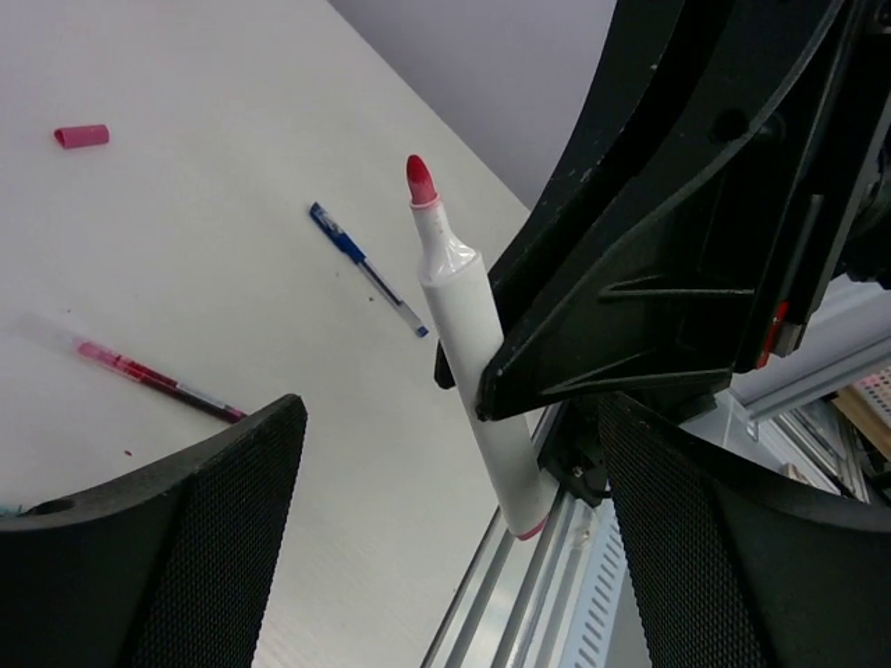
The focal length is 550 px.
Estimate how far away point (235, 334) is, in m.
0.367
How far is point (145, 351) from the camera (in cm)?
32.4
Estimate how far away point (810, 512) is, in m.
0.069
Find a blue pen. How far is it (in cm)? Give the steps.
Pixel: (332, 230)
Edge pixels: (311, 206), (427, 334)
Size in pixels = sqrt((427 - 311)**2 + (334 - 206)**2) = 173 px
True size ~ 14.9 cm
Depth = focal length * true size / size in pixels = 550 * 14.9 / 173 = 47.4 cm
